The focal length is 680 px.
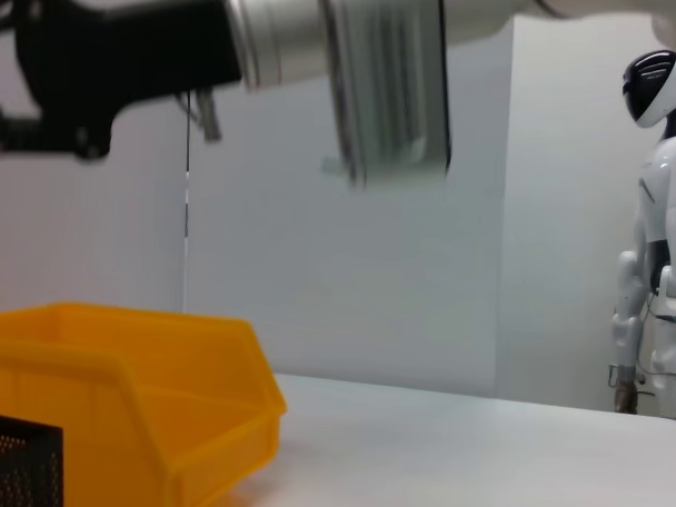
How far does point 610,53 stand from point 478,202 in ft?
6.057

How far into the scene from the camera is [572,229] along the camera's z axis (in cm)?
240.4

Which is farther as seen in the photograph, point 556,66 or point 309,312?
point 556,66

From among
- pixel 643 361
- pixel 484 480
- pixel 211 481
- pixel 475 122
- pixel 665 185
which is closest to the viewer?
pixel 211 481

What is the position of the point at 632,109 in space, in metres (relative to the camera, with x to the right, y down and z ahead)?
(0.826, -0.406, 1.943)

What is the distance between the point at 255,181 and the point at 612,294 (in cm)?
187.3

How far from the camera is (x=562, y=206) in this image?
2.407 m

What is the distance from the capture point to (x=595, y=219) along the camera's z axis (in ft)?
7.832

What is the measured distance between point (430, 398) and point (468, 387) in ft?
0.206

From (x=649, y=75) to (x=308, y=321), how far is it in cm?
148.3

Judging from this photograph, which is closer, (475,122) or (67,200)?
(67,200)

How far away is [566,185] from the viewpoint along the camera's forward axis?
240.1 cm

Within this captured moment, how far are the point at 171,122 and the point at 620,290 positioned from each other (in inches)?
69.91

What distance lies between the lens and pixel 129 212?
767 mm

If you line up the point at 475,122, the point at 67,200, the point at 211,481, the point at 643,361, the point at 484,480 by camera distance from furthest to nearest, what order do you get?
the point at 643,361 → the point at 475,122 → the point at 67,200 → the point at 484,480 → the point at 211,481

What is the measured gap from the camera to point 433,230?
2.628ft

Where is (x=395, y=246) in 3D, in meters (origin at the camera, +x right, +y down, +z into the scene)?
(0.069, -0.009, 0.812)

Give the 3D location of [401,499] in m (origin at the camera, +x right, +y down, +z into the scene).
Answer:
(0.046, 0.178, 0.494)

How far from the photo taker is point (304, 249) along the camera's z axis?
84.1 cm

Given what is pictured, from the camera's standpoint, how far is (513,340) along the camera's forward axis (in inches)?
97.31

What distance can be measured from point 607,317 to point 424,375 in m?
1.790

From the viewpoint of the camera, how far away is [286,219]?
0.845m

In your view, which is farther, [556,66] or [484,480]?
[556,66]
